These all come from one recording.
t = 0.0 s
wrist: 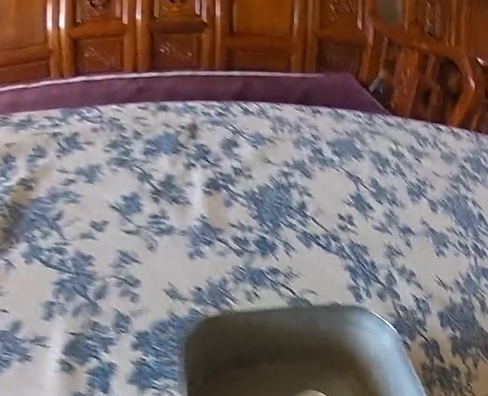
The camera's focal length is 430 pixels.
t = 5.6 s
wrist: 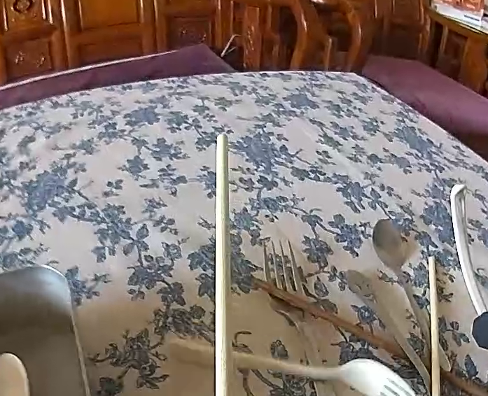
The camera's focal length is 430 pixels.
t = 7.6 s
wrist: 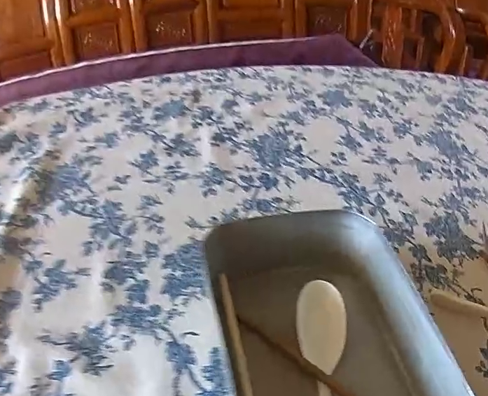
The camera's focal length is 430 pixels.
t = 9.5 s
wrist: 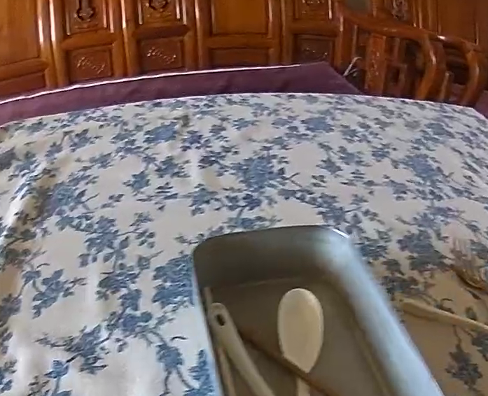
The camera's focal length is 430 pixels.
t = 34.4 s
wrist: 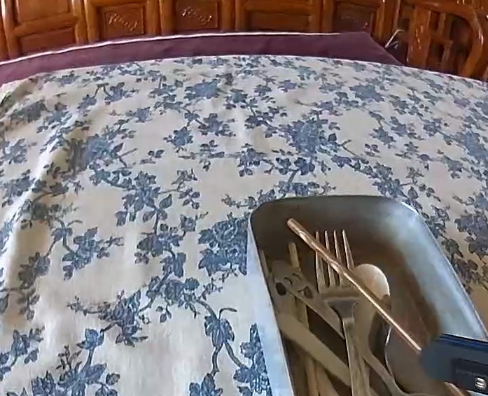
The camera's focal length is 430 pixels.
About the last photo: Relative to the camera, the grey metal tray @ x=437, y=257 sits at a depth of 260 mm.
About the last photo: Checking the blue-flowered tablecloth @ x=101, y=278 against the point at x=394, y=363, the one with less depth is the point at x=394, y=363.
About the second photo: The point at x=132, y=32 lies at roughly 1217 mm from the camera.
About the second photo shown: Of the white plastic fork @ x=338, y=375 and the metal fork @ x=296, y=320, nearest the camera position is the white plastic fork.
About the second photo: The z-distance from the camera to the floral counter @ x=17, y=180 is 422 mm.
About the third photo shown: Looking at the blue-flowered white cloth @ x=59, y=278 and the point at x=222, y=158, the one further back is the point at x=222, y=158.
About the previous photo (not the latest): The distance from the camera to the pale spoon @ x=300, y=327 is 293 mm.
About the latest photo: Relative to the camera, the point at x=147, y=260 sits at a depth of 313 mm.
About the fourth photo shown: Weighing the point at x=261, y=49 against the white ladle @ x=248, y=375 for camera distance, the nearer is the white ladle @ x=248, y=375.
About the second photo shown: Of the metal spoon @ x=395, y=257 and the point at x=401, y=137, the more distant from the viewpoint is the point at x=401, y=137.
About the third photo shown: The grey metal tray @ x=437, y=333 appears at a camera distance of 216 mm.
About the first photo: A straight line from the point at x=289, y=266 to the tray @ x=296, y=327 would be 110 mm long.
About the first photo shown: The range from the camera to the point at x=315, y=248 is 370 mm.
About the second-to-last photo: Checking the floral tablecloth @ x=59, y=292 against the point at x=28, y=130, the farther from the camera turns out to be the point at x=28, y=130.
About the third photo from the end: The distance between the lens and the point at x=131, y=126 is 545 mm.
